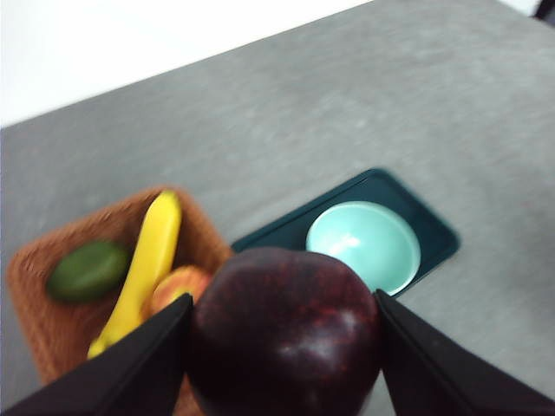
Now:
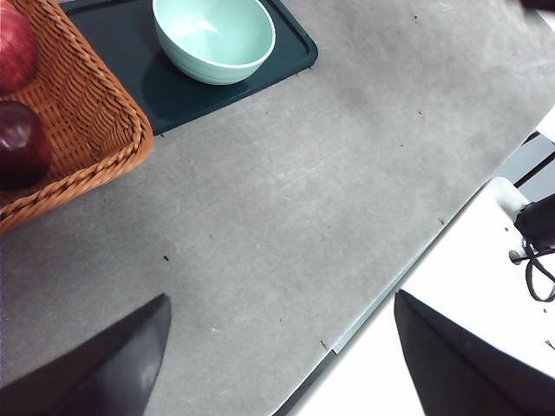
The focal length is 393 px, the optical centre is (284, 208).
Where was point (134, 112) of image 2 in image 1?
hidden
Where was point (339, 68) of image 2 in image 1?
[484, 250]
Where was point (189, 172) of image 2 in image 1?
hidden
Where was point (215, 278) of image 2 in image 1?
out of view
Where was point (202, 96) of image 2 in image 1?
hidden
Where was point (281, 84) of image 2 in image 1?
[425, 281]
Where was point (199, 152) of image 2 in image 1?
hidden
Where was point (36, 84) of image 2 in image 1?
hidden
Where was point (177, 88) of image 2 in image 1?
hidden
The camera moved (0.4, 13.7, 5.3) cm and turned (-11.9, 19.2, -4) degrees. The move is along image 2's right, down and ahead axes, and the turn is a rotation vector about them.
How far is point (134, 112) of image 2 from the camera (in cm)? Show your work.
Same point in image 1: hidden, so can't triangulate
Estimated depth ≈ 30.9 cm
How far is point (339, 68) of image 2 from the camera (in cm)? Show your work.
Same point in image 1: (484, 250)
Lens distortion: small
Without the rotation = (484, 250) rotated by (11.9, -19.2, 4) degrees = (337, 175)
Parallax in y = 175 − 68 = 107 px
Pixels from centre = 175 − 208 = -33 px
Depth = (focal length × move down − pixels from centre × move ahead) ÷ parallax = (393 × 13.7 − (-33) × 5.3) ÷ 107 = (5384.1 − (-174.9)) ÷ 107 = 5559 ÷ 107 = 52.0 cm
